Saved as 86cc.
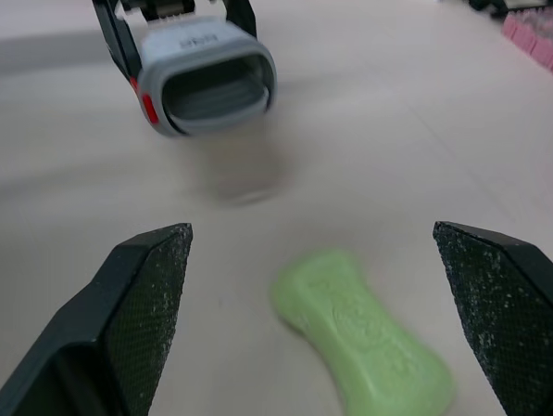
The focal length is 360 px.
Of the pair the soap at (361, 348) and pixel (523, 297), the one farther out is the soap at (361, 348).
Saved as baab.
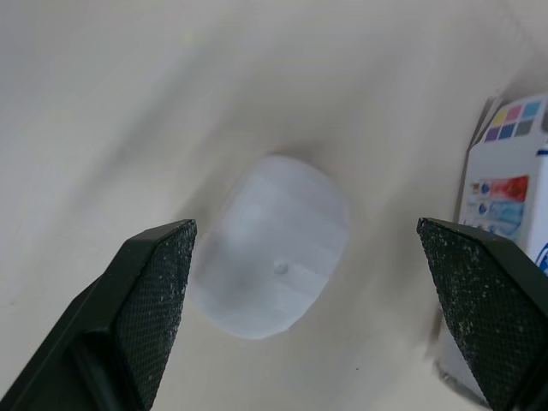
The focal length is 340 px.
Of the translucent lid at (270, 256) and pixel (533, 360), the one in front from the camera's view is pixel (533, 360).
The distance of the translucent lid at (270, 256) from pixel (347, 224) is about 3 cm.
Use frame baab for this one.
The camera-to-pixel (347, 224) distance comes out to 11 cm.
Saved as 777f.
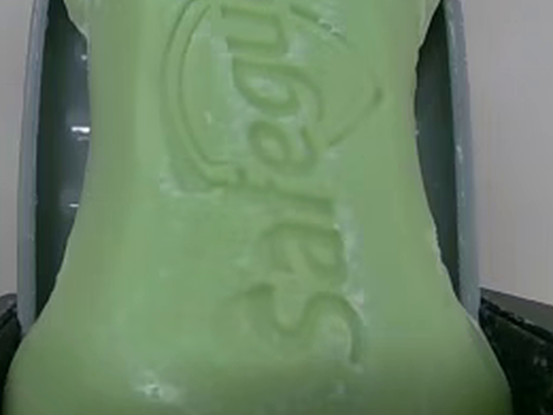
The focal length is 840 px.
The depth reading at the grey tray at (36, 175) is 9 cm.
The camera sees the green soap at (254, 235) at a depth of 8 cm.
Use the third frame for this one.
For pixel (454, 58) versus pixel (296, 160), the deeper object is pixel (454, 58).
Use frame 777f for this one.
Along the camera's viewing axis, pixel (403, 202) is 8 cm out.
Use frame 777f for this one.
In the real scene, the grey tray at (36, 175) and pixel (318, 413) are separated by 5 cm, point to point.
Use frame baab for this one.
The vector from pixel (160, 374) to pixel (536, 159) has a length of 12 cm.
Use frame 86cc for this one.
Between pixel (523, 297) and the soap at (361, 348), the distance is 9 cm.
